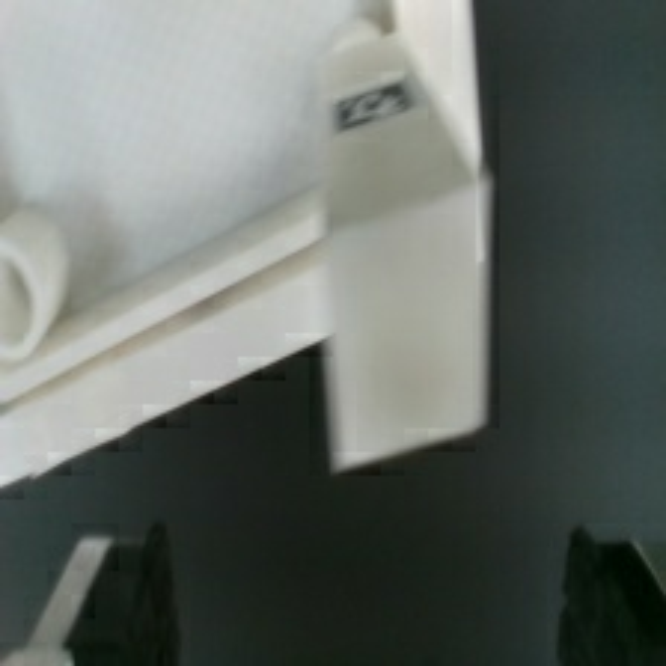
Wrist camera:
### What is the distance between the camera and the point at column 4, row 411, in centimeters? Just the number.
22.8

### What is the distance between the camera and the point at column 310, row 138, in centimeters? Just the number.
22.2

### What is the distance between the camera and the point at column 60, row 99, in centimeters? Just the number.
21.5

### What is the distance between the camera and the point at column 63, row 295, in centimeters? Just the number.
23.5

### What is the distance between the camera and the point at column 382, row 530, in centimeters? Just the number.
28.1

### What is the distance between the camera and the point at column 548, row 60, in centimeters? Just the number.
21.8

